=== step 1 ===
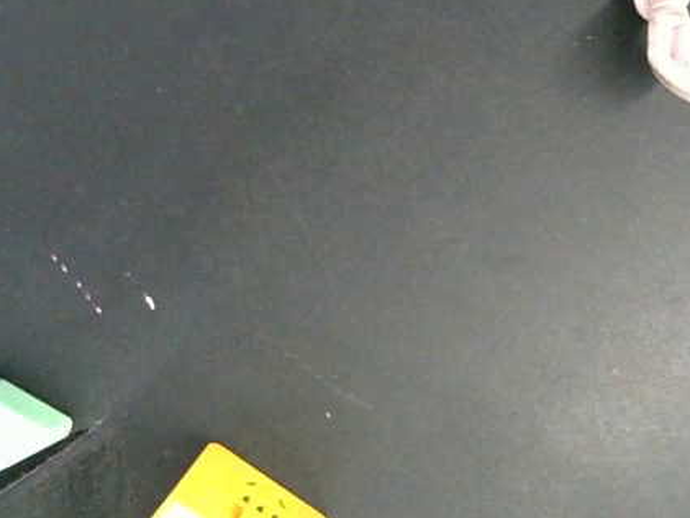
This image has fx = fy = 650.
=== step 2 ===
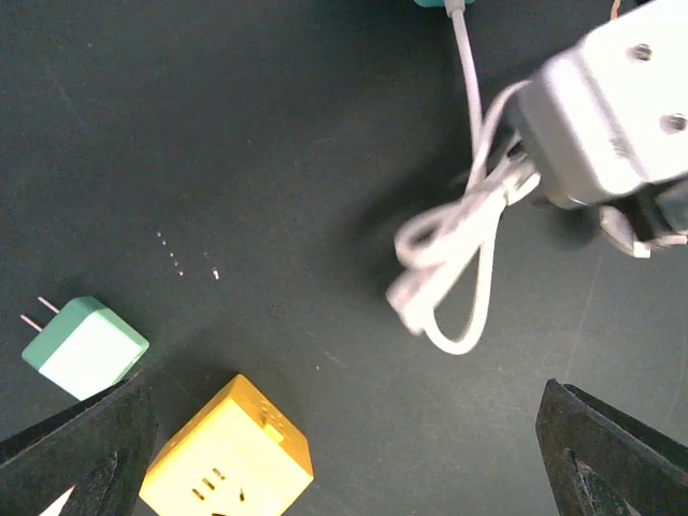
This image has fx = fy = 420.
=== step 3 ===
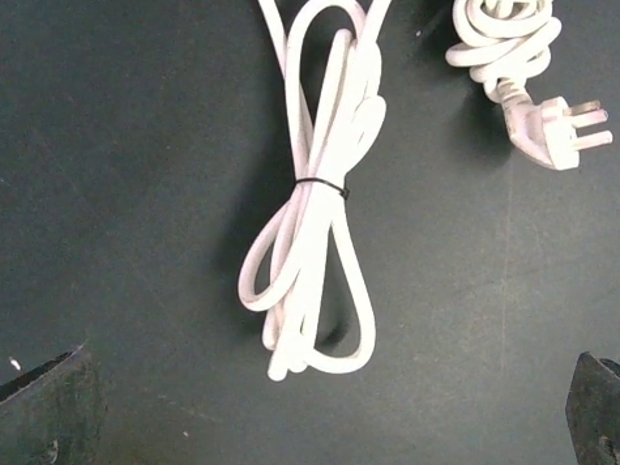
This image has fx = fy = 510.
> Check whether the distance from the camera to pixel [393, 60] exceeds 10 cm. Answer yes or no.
Yes
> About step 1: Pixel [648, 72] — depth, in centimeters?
25.7 cm.
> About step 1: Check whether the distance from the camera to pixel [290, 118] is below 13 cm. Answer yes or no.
No
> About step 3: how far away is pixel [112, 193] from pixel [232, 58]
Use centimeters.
The distance is about 8.8 cm.
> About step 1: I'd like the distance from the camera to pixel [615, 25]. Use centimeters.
It's about 25.7 cm away.
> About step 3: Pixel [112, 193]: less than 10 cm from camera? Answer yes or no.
No
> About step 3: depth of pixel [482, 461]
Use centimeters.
I'd say 27.7 cm.
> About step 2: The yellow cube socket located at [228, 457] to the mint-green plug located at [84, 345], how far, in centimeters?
Just about 9.8 cm.
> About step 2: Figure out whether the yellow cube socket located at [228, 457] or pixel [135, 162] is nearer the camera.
The yellow cube socket located at [228, 457], by the look of it.
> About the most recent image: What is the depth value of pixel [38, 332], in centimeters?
That's 24.5 cm.
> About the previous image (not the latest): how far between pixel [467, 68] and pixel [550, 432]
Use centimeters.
Just about 25.2 cm.
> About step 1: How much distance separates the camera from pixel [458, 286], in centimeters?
That's 26.3 cm.
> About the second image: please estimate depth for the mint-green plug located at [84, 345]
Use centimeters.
Looks like 21.9 cm.
